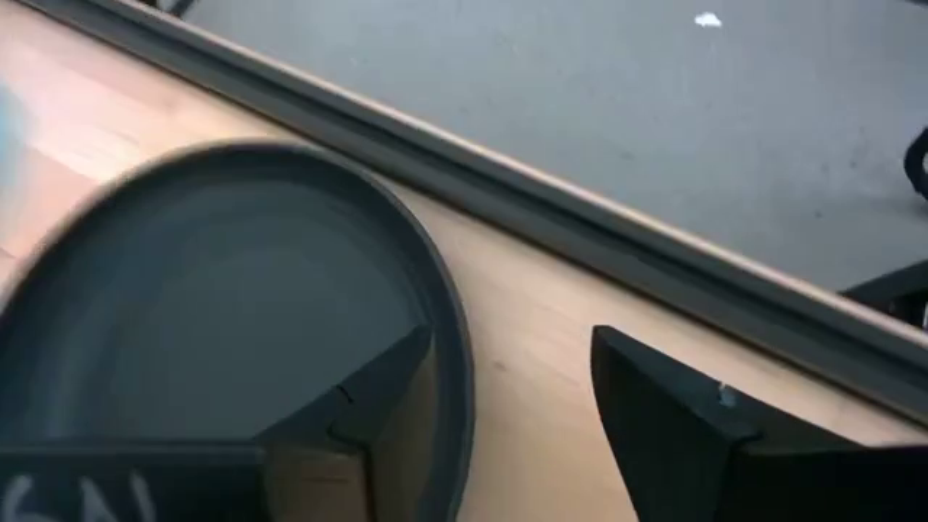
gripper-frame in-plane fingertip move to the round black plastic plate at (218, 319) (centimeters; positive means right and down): [-11.3, 3.5]
